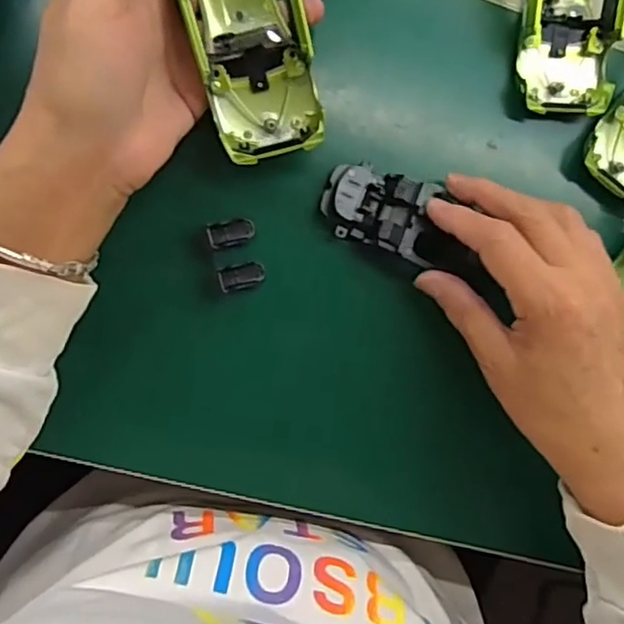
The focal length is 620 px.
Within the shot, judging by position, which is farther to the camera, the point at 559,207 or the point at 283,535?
the point at 283,535

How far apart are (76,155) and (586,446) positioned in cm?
25.1

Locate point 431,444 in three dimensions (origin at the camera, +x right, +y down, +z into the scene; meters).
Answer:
(0.067, 0.073, 0.351)

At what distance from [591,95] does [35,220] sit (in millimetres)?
297

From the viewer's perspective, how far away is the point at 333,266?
0.338 metres

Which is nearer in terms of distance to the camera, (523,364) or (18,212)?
(18,212)

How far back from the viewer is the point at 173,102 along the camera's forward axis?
29.3cm

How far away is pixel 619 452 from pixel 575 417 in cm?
2.5

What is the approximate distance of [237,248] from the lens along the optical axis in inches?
12.94

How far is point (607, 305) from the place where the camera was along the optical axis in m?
0.276

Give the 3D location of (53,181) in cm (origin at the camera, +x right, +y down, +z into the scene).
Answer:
(-10.3, -5.3, 25.1)

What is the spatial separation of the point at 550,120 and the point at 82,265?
269 millimetres

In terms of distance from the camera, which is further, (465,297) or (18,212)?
(465,297)

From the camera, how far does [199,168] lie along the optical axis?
31.6 cm

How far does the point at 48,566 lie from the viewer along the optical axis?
34.4 centimetres

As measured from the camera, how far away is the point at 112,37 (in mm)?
237

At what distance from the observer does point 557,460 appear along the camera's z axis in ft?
0.954

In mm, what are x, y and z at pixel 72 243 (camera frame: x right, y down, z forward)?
(-103, -30, 273)

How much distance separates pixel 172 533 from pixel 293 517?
0.068 meters

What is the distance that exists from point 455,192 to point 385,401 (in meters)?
0.123

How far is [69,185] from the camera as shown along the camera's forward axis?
256 millimetres

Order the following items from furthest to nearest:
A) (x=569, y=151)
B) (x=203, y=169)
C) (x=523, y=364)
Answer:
(x=569, y=151)
(x=203, y=169)
(x=523, y=364)

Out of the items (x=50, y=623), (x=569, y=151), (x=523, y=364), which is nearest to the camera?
(x=50, y=623)
